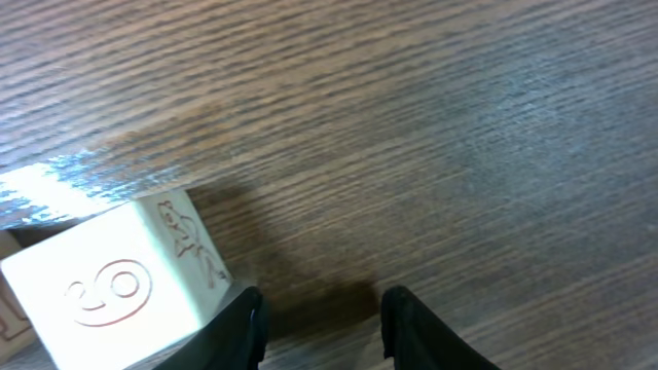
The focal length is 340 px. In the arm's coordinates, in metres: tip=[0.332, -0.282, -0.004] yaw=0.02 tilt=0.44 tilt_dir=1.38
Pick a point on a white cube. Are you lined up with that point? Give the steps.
White cube: at (119, 283)
Spot straight below the gripper: (324, 296)
Offset right in the image ≈ -0.044 m
Offset up in the image ≈ 0.015 m
Image right, in the arm's axes = (cos(yaw), sin(yaw)) = (cos(0.02), sin(0.02)) = (1.000, 0.020)
Image up, in the arm's axes = (-sin(yaw), cos(yaw)) = (-0.020, 1.000)
Move = offset right · image right + offset up · image up = -0.044 · (1.000, 0.020) + 0.015 · (-0.020, 1.000) = (-0.044, 0.014) m
New position = tip + move = (0.332, -0.282) + (-0.044, 0.014) = (0.288, -0.268) m
Distance to move = √((-0.044)² + 0.014²) = 0.046 m
Lined up (within 0.02 m)? 0.046 ≥ 0.02, so no
